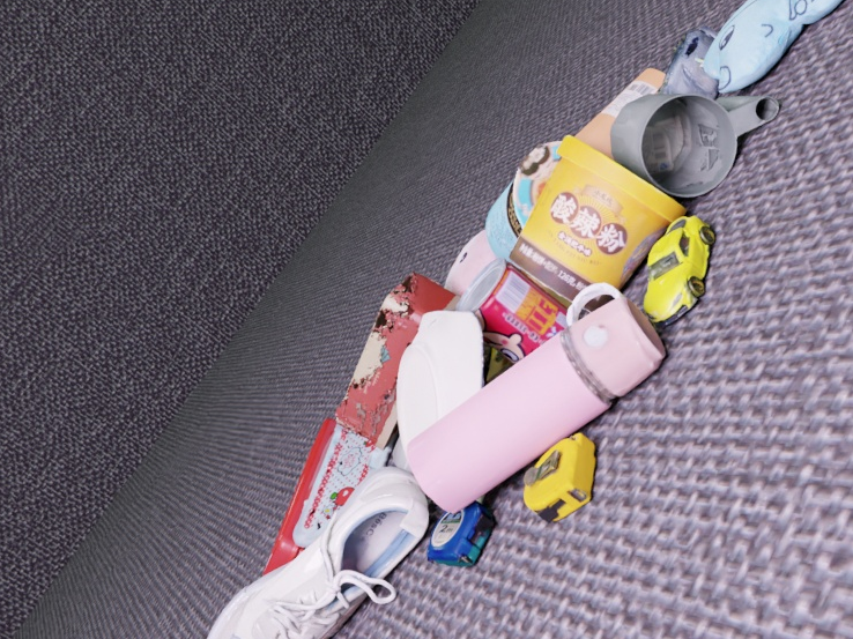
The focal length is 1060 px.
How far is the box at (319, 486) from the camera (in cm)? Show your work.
Edges: (344, 426), (268, 573)
Physical span across the line of sight ≈ 17.6 cm
Apparent span = √((344 − 268)² + (573 − 426)²) = 165 px
Distance from the camera = focal length × physical span ÷ apparent span = 1060 × 17.6 ÷ 165 = 113.1 cm
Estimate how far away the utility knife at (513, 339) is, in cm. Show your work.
Edges: (498, 291), (517, 360)
Physical span across the line of sight ≈ 7.1 cm
Apparent span = √((517 − 498)² + (360 − 291)²) = 72 px
Distance from the camera = focal length × physical span ÷ apparent span = 1060 × 7.1 ÷ 72 = 104.5 cm
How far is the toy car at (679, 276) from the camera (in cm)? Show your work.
Edges: (688, 215), (666, 324)
Physical span across the line of sight ≈ 8.4 cm
Apparent span = √((688 − 666)² + (324 − 215)²) = 111 px
Distance from the camera = focal length × physical span ÷ apparent span = 1060 × 8.4 ÷ 111 = 80.2 cm
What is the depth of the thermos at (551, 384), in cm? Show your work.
Edges: (426, 496), (641, 311)
Physical span across the line of sight ≈ 20.7 cm
Apparent span = √((641 − 426)² + (496 − 311)²) = 284 px
Distance from the camera = focal length × physical span ÷ apparent span = 1060 × 20.7 ÷ 284 = 77.3 cm
